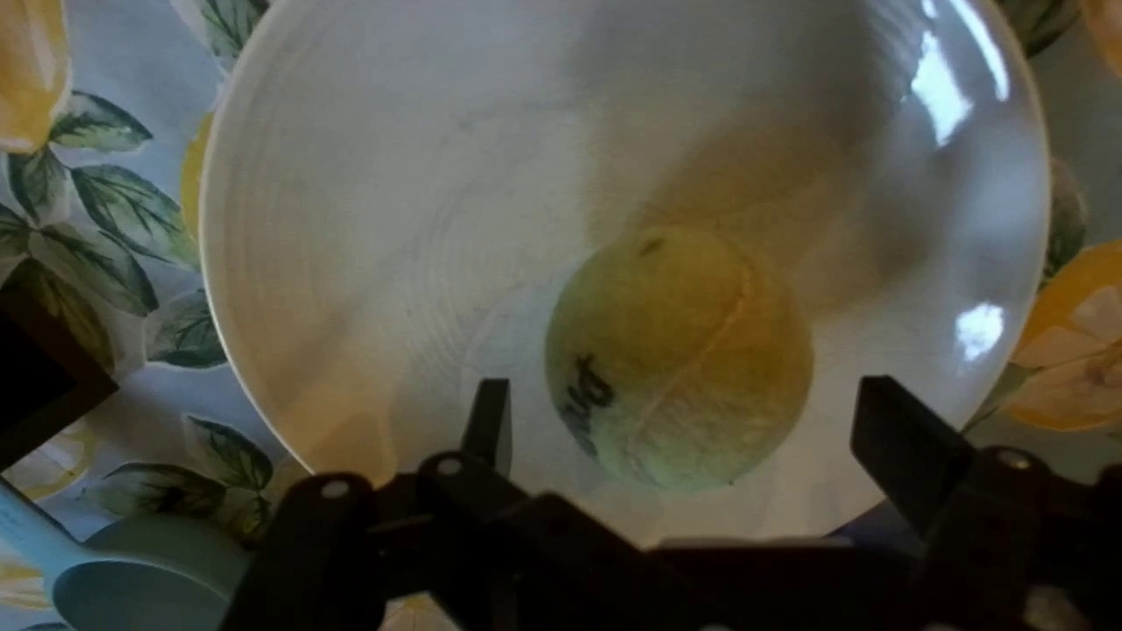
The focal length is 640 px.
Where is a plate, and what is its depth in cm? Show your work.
Pixel: (281, 228)
Edge pixels: (204, 273), (1040, 273)
Size in the image = 1040 - 204 = 836 px
True size: about 21.1 cm
Depth = focal length * true size / size in the image = 640 * 21.1 / 836 = 16.2 cm
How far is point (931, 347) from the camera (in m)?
0.18
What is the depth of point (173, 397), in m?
0.23
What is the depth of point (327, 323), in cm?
19.0
